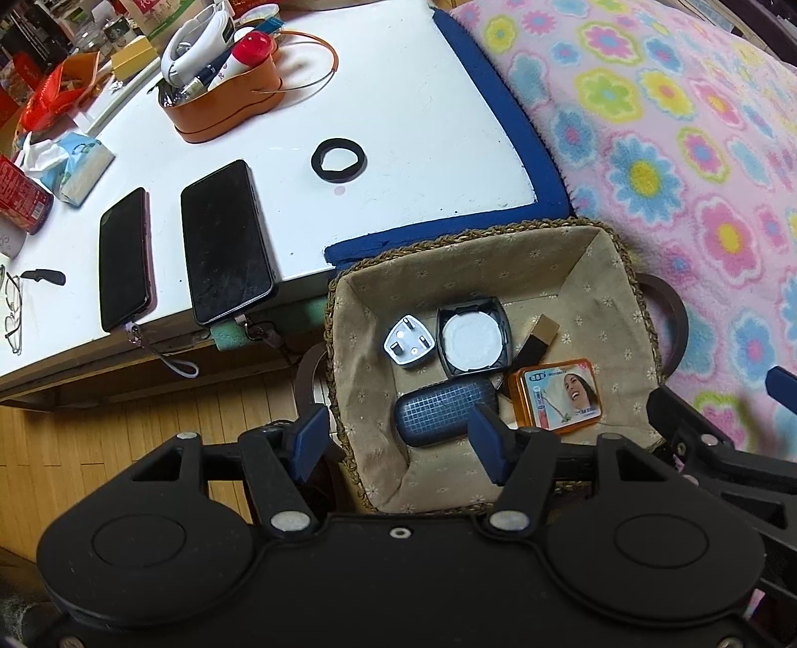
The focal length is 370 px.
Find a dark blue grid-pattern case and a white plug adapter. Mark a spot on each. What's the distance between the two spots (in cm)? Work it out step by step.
Dark blue grid-pattern case: at (444, 411), depth ~ 29.1 cm
White plug adapter: at (407, 344), depth ~ 30.7 cm
Gap across the image ~ 6.1 cm
Depth gap = 30.7 - 29.1 = 1.6 cm
Total distance = sqrt(gap across the image**2 + depth gap**2) = sqrt(6.1**2 + 1.6**2) = 6.3 cm
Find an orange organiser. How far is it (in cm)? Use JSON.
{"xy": [224, 105], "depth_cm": 31.4}
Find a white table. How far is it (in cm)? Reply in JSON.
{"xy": [424, 100], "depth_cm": 33.7}
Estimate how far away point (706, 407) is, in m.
0.196
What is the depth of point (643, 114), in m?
0.229
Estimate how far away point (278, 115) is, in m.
0.344
